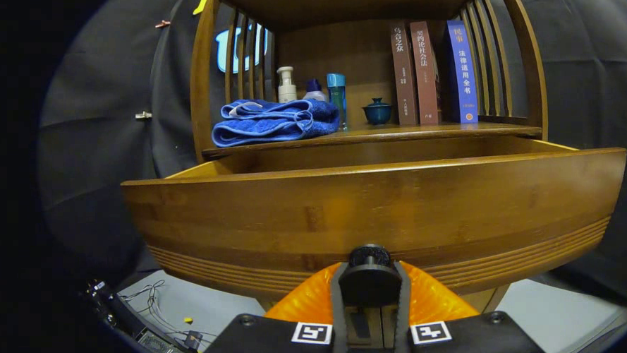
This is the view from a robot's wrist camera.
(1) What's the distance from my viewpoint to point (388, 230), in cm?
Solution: 13.4 cm
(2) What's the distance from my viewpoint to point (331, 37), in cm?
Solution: 56.4 cm
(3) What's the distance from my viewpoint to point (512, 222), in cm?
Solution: 11.2 cm
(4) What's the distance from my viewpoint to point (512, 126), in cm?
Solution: 23.5 cm
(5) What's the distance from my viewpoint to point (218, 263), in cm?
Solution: 17.7 cm
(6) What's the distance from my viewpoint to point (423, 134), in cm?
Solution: 26.5 cm
